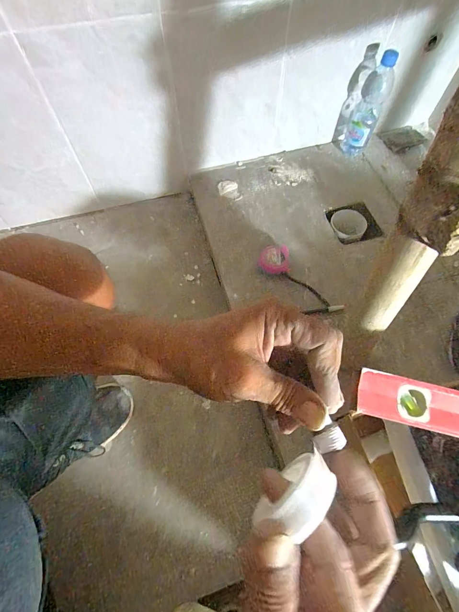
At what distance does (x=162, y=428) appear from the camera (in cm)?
63.4

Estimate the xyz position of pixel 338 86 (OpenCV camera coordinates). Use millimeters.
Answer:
(280, -565, 768)

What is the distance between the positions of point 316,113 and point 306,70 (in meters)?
0.12

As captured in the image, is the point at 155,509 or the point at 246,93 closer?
the point at 155,509

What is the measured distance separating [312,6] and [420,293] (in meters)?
0.71

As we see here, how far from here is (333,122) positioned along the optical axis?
846 millimetres

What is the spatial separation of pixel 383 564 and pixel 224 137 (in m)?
0.94

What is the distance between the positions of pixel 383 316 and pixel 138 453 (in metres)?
0.54

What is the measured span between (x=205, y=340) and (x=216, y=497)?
1.596 ft

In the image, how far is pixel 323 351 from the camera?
0.21 m

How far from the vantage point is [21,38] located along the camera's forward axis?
518 mm

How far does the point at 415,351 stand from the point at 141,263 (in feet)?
2.28

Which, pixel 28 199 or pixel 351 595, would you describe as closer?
pixel 351 595

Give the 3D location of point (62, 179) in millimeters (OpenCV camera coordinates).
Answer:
(-430, -325, 766)

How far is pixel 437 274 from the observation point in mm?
680

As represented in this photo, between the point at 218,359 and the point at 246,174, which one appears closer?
the point at 218,359

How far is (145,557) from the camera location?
20.58 inches

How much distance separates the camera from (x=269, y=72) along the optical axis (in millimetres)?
718

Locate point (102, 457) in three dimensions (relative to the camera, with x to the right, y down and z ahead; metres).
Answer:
(-0.257, 0.307, 0.602)

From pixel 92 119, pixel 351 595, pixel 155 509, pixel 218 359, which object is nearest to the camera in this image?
pixel 351 595

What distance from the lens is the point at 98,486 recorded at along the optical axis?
0.58 m

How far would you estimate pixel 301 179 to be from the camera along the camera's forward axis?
0.82 metres

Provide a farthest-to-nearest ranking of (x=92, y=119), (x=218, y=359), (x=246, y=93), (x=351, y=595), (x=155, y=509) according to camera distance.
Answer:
(x=246, y=93)
(x=92, y=119)
(x=155, y=509)
(x=218, y=359)
(x=351, y=595)
